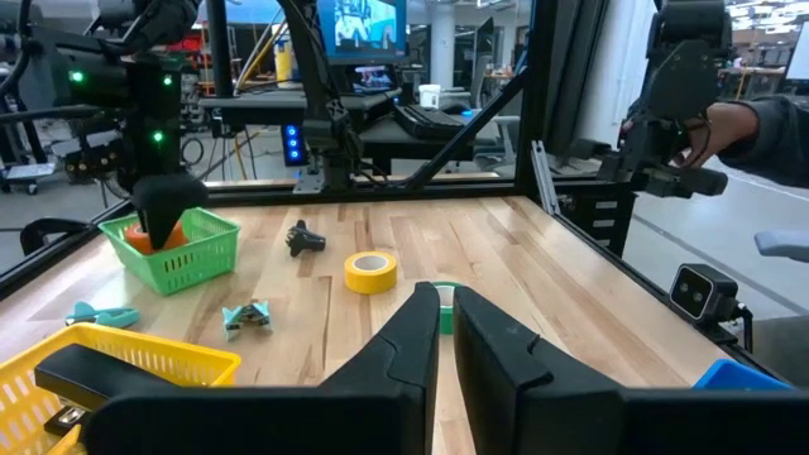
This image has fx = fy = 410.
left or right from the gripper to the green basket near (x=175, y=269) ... left
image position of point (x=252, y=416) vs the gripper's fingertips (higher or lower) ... lower
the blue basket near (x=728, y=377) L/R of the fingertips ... right
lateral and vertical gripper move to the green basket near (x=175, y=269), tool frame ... left 27 centimeters, then down 14 centimeters
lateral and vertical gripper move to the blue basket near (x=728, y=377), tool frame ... right 19 centimeters, then down 12 centimeters
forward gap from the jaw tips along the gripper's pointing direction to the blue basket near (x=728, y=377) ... 11 centimeters
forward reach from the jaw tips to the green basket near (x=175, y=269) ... 31 centimeters
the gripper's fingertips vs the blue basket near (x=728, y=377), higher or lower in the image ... higher
